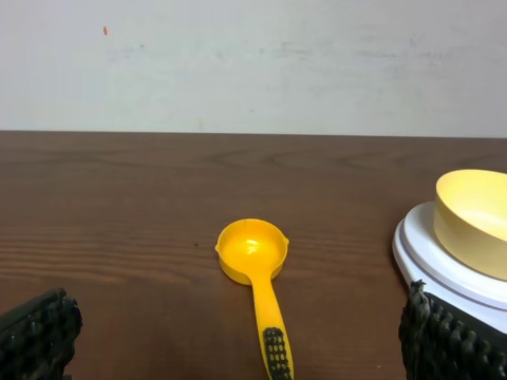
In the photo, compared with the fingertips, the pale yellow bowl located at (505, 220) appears higher.
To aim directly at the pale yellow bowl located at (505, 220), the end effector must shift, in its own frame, down.
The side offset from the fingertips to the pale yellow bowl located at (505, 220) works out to 253 millimeters to the right.
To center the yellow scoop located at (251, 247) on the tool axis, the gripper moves 9 millimeters to the right and 134 millimeters down.
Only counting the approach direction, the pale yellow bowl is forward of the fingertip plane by 212 millimeters.
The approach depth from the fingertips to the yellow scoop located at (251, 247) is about 218 millimeters.
